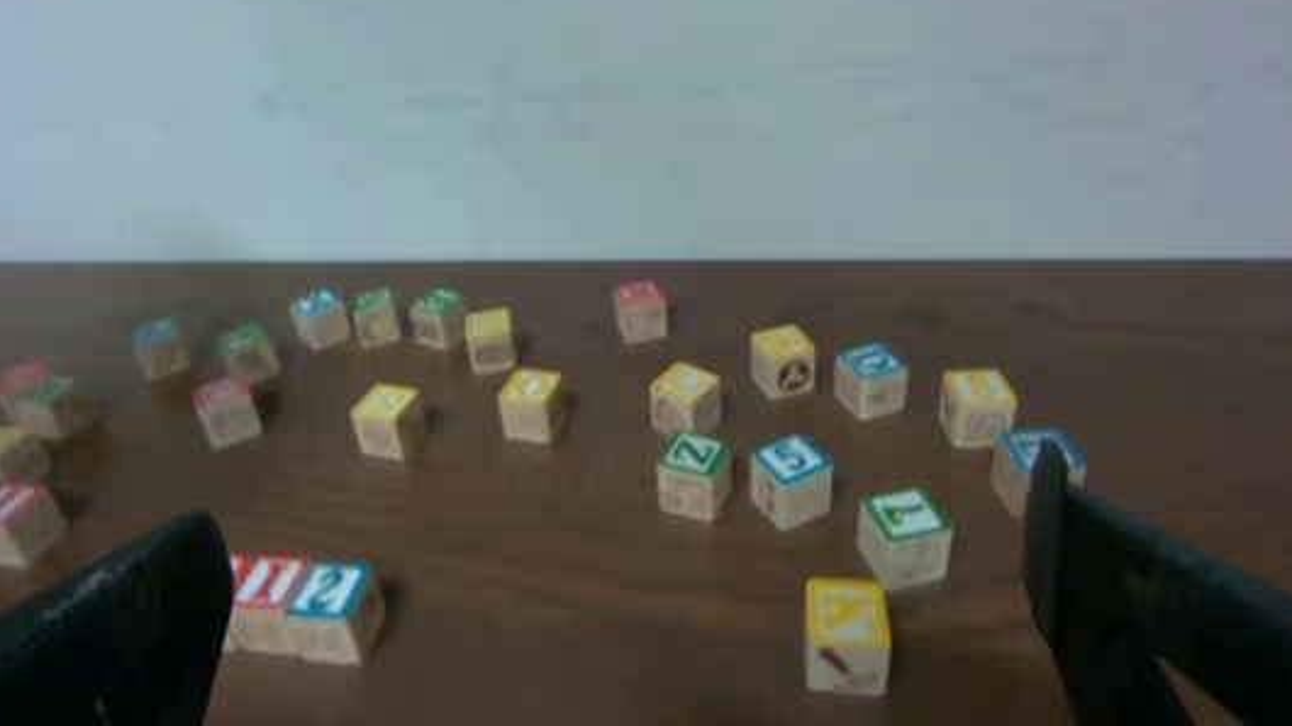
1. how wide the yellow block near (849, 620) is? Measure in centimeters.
Something like 3.0 centimeters.
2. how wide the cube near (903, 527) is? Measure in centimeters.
Something like 4.3 centimeters.
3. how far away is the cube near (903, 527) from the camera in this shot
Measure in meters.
I'd estimate 0.350 meters.
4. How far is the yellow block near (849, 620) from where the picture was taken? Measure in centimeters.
It's roughly 31.1 centimeters from the lens.
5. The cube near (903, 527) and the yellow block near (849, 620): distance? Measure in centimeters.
They're about 5.8 centimeters apart.
